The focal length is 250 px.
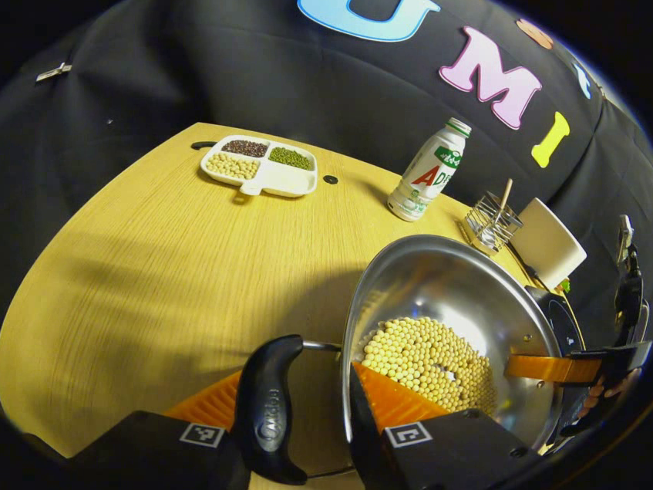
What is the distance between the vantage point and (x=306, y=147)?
0.492 metres

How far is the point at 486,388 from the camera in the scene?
16.7 cm

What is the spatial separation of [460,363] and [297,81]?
0.648m

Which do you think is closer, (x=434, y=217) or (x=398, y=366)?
(x=398, y=366)

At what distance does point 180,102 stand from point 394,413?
0.686 meters

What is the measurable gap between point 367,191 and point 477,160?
0.518 metres

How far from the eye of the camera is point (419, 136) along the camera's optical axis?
1.945 ft

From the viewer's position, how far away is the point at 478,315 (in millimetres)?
217

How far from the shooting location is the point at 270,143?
38.2cm

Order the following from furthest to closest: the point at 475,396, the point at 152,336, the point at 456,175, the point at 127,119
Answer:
1. the point at 456,175
2. the point at 127,119
3. the point at 475,396
4. the point at 152,336

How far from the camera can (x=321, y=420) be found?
0.125m

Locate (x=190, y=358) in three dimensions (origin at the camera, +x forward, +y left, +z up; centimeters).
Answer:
(12.7, 8.7, -8.3)

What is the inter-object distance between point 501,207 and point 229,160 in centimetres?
52.9

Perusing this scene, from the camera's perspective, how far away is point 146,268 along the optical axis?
159 mm

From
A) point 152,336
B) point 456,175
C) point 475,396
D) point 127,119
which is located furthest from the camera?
point 456,175

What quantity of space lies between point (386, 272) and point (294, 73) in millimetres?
554

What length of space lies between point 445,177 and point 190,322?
38.0 centimetres

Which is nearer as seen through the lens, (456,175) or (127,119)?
(127,119)

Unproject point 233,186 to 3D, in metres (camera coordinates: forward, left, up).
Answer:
(0.286, 0.115, 0.085)

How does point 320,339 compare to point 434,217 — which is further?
point 434,217

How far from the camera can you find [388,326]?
199 mm

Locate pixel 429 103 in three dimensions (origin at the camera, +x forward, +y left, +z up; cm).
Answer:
(51.6, -28.2, 43.1)

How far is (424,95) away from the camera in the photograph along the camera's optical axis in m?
0.500
